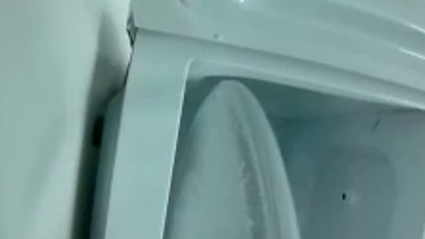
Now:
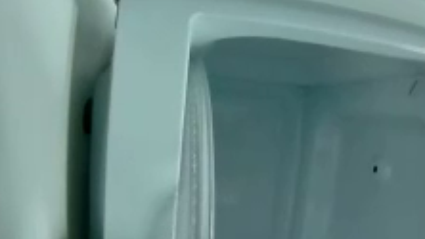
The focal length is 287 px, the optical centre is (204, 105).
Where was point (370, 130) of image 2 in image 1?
[341, 161]
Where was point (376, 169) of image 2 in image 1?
[344, 195]
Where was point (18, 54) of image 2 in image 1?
[55, 81]
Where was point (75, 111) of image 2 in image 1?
[87, 129]
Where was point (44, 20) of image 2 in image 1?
[74, 54]
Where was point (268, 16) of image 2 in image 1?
[249, 64]
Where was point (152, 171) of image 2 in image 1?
[149, 180]
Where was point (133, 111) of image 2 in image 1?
[137, 132]
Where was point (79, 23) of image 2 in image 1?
[96, 56]
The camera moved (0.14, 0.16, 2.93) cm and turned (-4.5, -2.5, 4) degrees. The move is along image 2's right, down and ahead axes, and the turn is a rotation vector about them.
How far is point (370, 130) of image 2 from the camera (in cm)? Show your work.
In image 1: (341, 161)
Lens distortion: too large to triangulate
Depth ~ 25.8 cm
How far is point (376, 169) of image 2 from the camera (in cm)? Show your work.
In image 1: (344, 195)
Lens distortion: too large to triangulate
Depth ~ 24.9 cm
